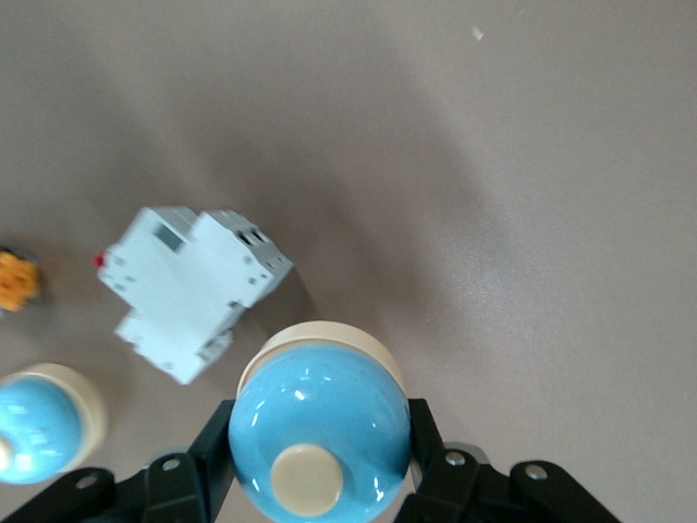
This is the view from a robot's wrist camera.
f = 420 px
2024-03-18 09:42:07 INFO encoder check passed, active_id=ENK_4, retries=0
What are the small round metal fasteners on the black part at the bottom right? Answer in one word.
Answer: Screws
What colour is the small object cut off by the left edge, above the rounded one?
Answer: It is mostly orange.
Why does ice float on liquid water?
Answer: Ice floats because it is less dense than liquid water.
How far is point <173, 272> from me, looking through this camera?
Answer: Approximately 19.4cm.
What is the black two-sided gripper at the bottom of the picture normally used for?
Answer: It is used for grasping and holding objects.
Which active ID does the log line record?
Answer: The active ID is ENK_4.
